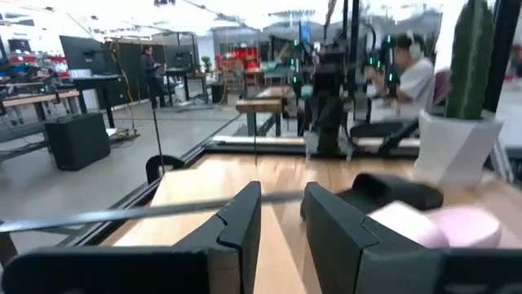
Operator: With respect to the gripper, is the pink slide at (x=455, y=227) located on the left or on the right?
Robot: right
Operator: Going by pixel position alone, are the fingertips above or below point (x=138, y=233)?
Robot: above
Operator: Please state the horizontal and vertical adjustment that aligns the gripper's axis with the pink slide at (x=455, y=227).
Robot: 26.0 cm right, 17.3 cm down
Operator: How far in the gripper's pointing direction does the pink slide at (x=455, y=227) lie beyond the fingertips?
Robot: approximately 21.2 cm
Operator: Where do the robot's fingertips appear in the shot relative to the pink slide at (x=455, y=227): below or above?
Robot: above
